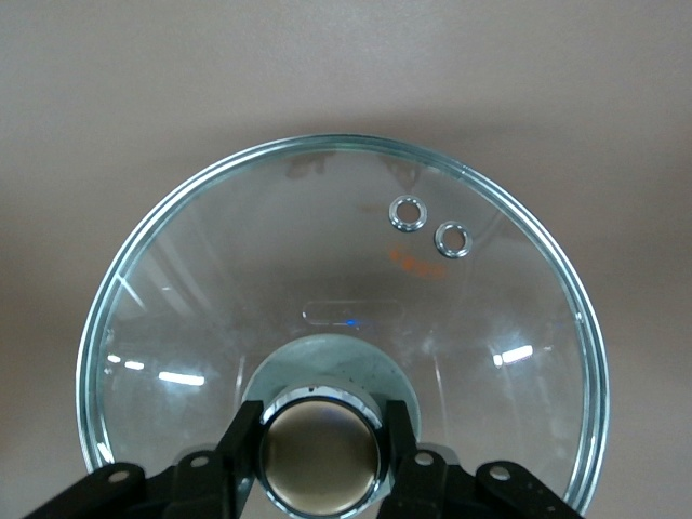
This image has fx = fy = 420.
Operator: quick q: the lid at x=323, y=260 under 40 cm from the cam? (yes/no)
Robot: Yes
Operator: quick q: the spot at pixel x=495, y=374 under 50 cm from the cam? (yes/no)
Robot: Yes
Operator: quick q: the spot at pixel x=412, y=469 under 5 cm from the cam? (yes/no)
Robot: No
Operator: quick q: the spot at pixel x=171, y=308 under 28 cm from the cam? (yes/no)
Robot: Yes
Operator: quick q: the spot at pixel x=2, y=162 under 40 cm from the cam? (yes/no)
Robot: Yes
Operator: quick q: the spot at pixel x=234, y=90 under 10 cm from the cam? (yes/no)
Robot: No
